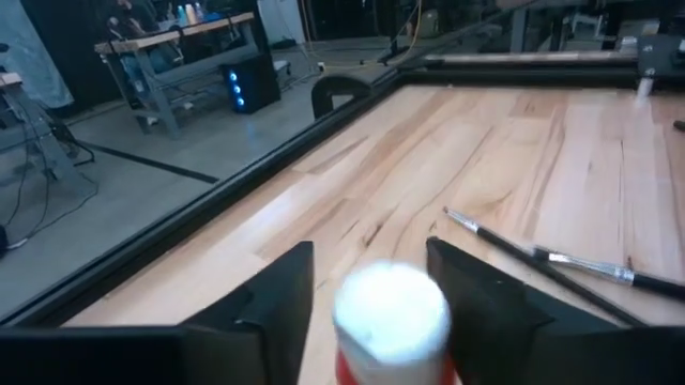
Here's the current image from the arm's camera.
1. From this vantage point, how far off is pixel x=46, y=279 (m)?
It's 1.695 metres away.
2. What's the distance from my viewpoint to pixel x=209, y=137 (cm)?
The camera is 311.8 centimetres from pixel x=209, y=137.
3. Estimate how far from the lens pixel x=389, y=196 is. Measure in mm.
301 millimetres from the camera.
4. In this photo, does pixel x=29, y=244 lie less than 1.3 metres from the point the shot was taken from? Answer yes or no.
no
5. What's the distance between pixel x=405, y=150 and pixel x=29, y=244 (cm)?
Estimated: 253.6 centimetres.
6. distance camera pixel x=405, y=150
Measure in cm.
I'd estimate 37.2 centimetres.
